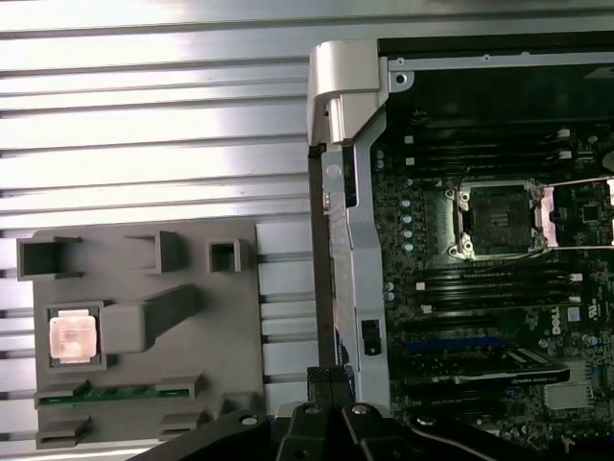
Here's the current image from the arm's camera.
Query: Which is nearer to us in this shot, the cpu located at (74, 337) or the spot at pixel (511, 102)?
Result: The spot at pixel (511, 102), I think.
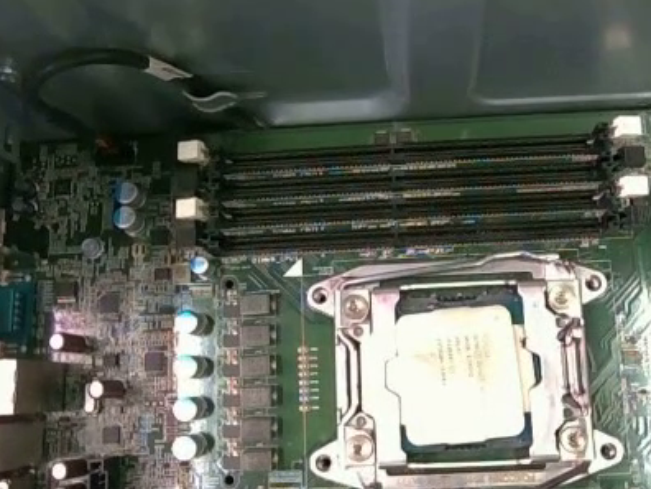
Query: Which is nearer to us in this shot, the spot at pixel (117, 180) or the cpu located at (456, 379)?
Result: The cpu located at (456, 379), I think.
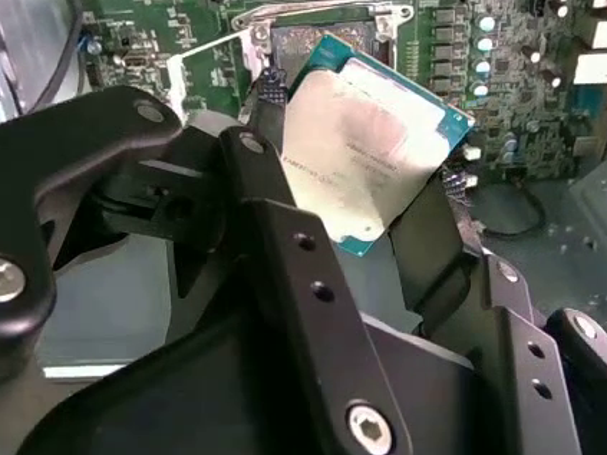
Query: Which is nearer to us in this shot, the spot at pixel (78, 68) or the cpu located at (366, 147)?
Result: The cpu located at (366, 147), I think.
